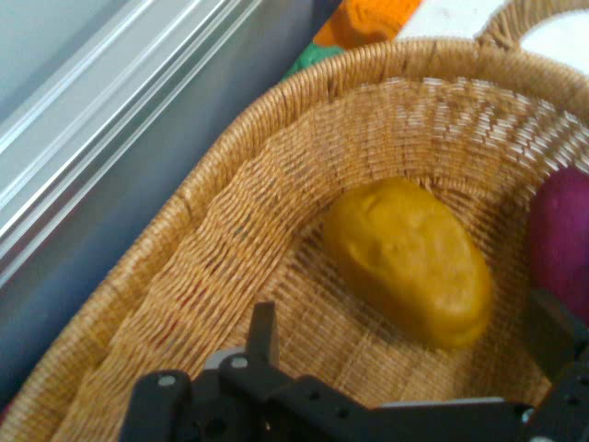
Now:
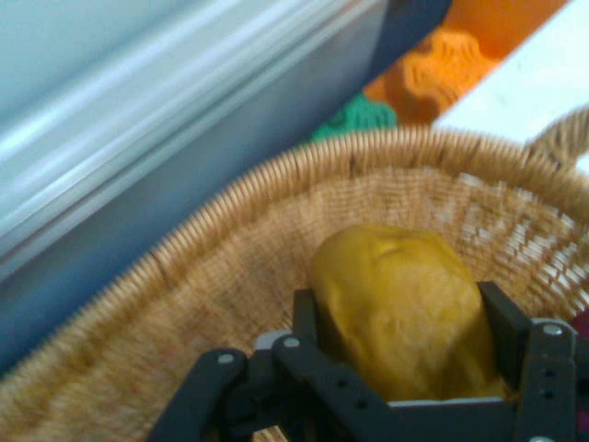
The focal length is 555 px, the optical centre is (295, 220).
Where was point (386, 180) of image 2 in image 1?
[360, 96]
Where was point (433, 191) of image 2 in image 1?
[402, 98]
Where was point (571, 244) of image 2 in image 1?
[530, 119]
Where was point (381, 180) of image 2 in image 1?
[357, 97]
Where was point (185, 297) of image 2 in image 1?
[206, 233]
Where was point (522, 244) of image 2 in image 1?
[488, 130]
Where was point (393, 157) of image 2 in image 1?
[364, 74]
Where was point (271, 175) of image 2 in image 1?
[265, 110]
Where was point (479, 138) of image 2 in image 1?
[435, 40]
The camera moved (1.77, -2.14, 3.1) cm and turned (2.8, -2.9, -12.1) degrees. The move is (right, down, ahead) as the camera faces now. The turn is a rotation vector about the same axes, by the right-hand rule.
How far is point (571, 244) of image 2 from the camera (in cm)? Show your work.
In image 1: (530, 119)
Lens distortion: small
Corrected for the turn = (530, 119) rotated by (-2.8, 2.9, 12.1) degrees = (576, 200)
Parallax in y = 200 - 244 = -44 px
Pixels from centre = 200 - 220 = -20 px
Depth = (focal length * move down - pixels from centre * move ahead) / parallax = (555 * (-2.14) - (-20) * 3.1) / (-44) = (-1187.7 - (-62)) / (-44) = -1125.7 / (-44) = 25.6 cm
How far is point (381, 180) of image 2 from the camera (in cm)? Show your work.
In image 1: (357, 97)
Lens distortion: small
Corrected for the turn = (357, 97) rotated by (-2.8, 2.9, 12.1) degrees = (406, 143)
Parallax in y = 143 - 180 = -37 px
Pixels from centre = 143 - 220 = -77 px
Depth = (focal length * move down - pixels from centre * move ahead) / parallax = (555 * (-2.14) - (-77) * 3.1) / (-37) = (-1187.7 - (-238.7)) / (-37) = -949 / (-37) = 25.6 cm
